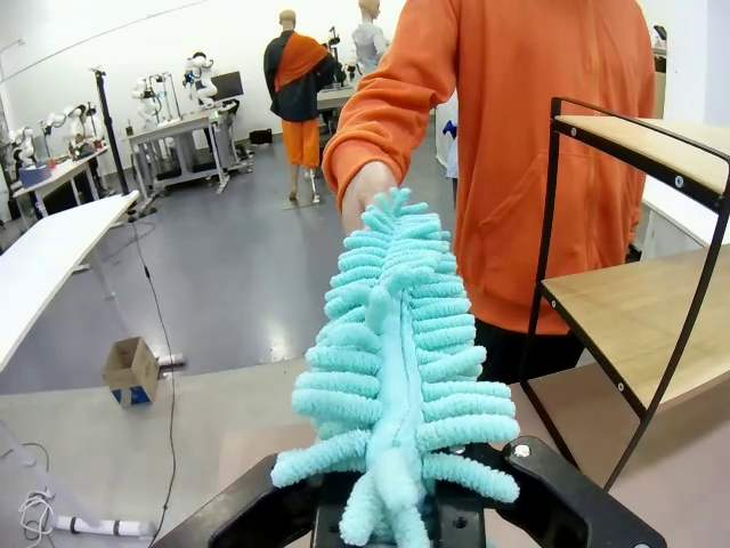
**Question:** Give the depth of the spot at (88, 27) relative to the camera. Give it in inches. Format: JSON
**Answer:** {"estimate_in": 151.9}

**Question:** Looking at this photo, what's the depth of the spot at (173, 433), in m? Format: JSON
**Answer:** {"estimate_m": 1.577}

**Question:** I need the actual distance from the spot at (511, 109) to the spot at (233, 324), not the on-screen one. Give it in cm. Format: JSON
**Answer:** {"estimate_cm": 196.2}

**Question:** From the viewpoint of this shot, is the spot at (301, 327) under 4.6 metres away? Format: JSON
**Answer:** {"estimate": true}

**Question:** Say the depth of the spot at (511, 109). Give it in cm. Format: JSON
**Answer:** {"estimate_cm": 54.5}

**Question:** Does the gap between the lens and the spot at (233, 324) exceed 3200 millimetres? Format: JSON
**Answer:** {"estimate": false}

